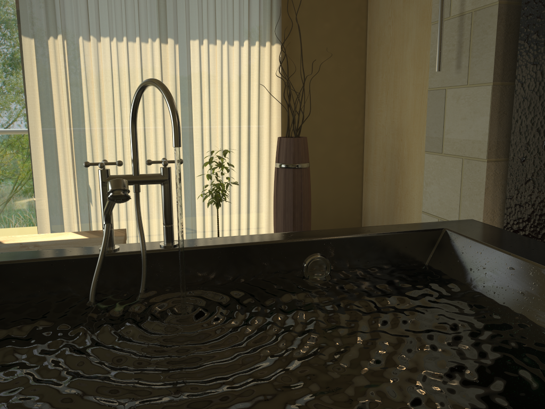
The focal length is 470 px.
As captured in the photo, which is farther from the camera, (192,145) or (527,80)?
(192,145)

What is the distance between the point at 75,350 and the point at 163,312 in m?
0.24

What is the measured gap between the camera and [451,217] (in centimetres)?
220

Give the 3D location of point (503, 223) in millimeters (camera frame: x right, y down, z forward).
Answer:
(990, 114, 2024)

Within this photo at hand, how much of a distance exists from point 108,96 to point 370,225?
7.16ft

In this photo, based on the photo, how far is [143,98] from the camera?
10.8 feet

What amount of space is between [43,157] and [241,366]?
110 inches

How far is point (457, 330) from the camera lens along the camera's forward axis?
1.07m

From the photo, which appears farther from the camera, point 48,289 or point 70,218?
point 70,218

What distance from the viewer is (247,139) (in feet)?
11.6

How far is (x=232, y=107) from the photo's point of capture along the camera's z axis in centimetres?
345

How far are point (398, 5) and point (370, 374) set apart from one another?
289cm

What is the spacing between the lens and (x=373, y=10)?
11.6 feet

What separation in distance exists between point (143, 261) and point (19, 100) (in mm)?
2591

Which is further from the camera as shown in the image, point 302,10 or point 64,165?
point 302,10

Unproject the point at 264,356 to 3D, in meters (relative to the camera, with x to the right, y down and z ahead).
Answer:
(-0.02, 0.32, 0.96)

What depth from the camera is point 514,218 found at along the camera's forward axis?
1.84 metres

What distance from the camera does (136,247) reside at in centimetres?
133

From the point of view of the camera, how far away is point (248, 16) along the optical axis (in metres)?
3.39

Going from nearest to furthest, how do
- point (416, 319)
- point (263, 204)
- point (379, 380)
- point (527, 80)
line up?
1. point (379, 380)
2. point (416, 319)
3. point (527, 80)
4. point (263, 204)

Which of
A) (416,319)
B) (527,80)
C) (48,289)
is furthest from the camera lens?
(527,80)

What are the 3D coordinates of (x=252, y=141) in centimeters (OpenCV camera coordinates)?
(-15, -41, 353)

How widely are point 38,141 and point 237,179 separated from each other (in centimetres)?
138
